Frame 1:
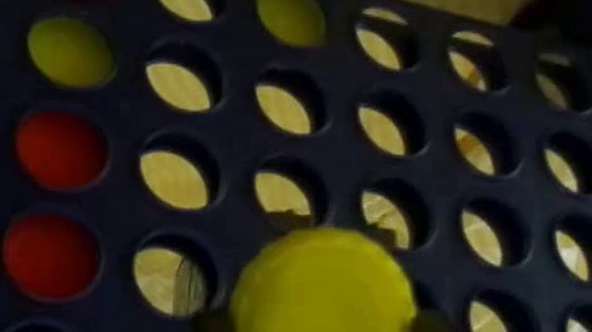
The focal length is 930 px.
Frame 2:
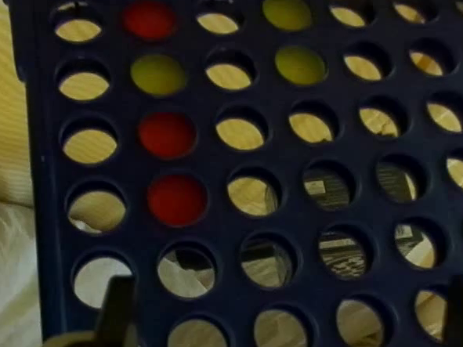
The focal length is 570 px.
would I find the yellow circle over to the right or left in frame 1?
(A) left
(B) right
A
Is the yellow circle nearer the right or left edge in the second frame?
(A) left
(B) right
A
